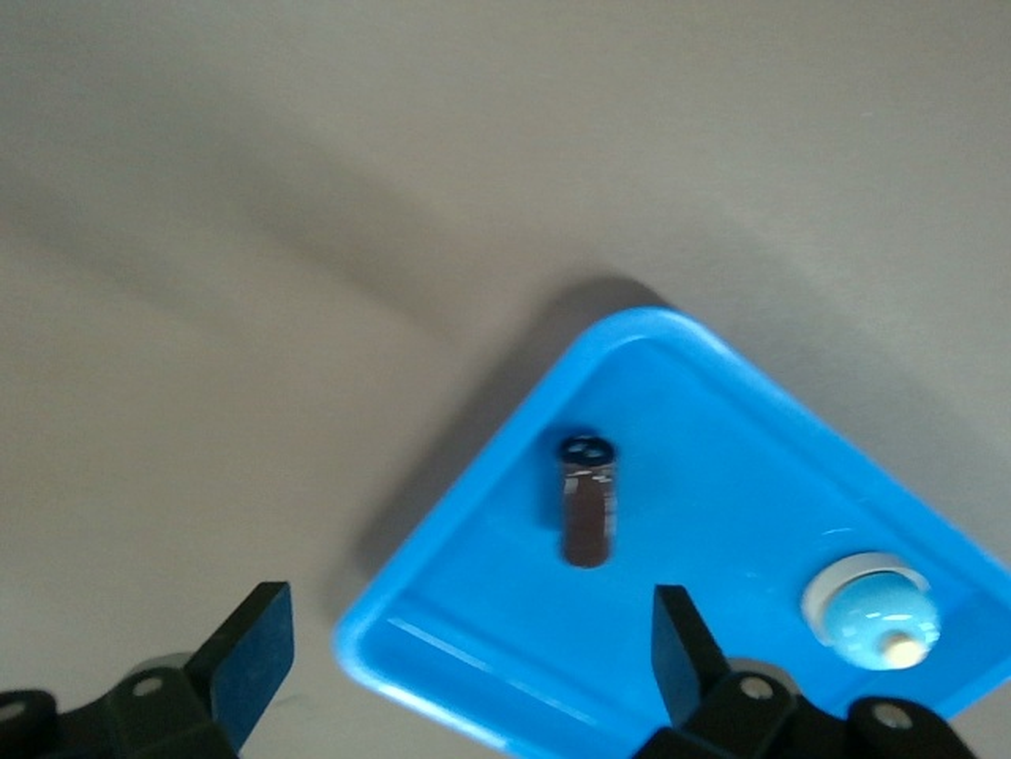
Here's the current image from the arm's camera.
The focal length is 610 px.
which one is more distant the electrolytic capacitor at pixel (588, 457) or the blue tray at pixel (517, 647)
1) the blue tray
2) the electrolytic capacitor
1)
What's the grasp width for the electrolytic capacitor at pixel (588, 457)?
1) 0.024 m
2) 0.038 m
1)
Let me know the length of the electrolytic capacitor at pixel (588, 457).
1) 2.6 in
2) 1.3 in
1)
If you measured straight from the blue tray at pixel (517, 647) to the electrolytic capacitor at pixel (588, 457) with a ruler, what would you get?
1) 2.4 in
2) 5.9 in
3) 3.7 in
2)
